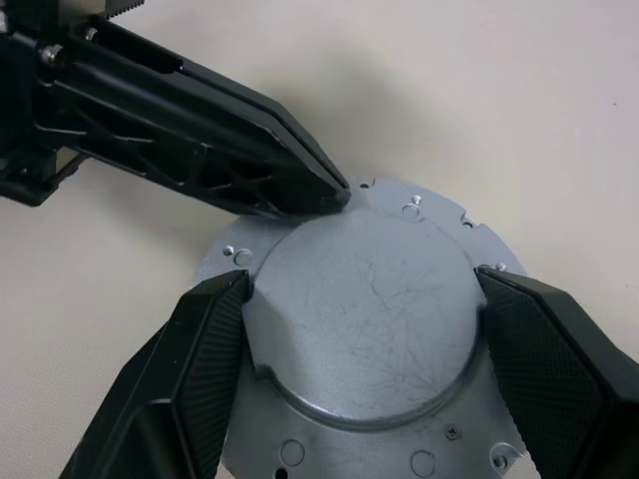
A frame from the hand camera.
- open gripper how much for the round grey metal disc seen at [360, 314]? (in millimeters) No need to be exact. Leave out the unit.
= 50
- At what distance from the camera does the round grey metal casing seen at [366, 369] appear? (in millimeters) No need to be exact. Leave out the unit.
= 84
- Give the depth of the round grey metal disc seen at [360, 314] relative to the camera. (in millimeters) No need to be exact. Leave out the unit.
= 91
